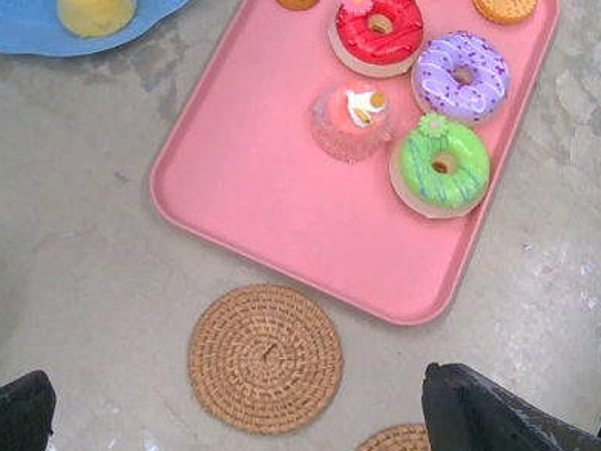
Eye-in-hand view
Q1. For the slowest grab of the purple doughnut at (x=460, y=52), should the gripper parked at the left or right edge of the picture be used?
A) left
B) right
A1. A)

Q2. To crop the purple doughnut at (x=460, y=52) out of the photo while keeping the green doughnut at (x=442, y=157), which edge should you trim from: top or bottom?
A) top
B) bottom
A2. A)

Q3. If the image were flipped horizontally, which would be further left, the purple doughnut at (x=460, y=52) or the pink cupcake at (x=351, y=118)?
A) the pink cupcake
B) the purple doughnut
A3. B)

